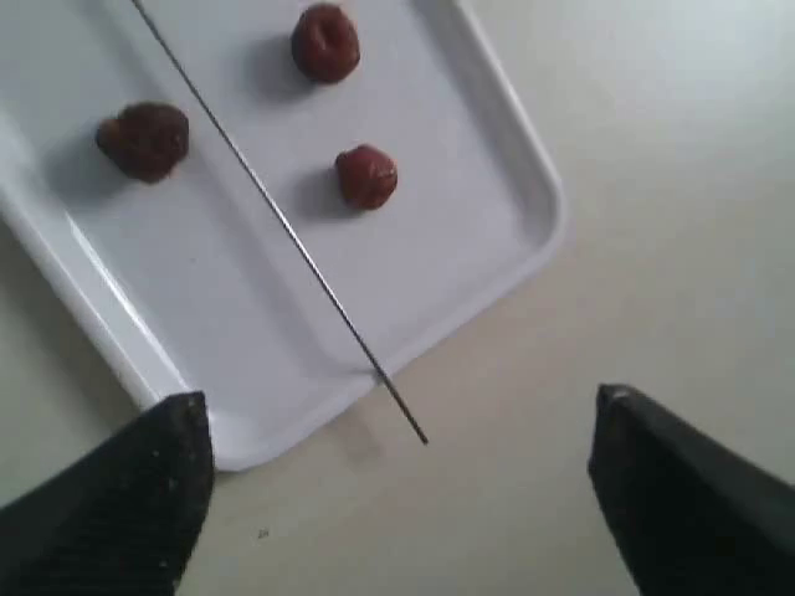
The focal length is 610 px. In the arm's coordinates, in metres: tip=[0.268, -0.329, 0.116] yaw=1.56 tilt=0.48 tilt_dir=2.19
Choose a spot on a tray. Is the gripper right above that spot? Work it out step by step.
Tray: at (189, 286)
Spot straight below the gripper: (273, 326)
Error right in the picture ~ -0.030 m
Error up in the picture ~ 0.017 m
Picture right, in the arm's axes = (cos(yaw), sin(yaw)) = (cos(1.56), sin(1.56)) = (0.011, 1.000)
Picture up, in the arm's axes = (-sin(yaw), cos(yaw)) = (-1.000, 0.011)
Move = error right * picture right + error up * picture up = -0.030 * (0.011, 1.000) + 0.017 * (-1.000, 0.011) = (-0.017, -0.030) m
New position = tip + move = (0.268, -0.329) + (-0.017, -0.030) = (0.251, -0.359) m
Distance to move = sqrt((-0.017)**2 + (-0.030)**2) = 0.034 m
Lined up (within 0.02 m)? 0.034 >= 0.02, so no
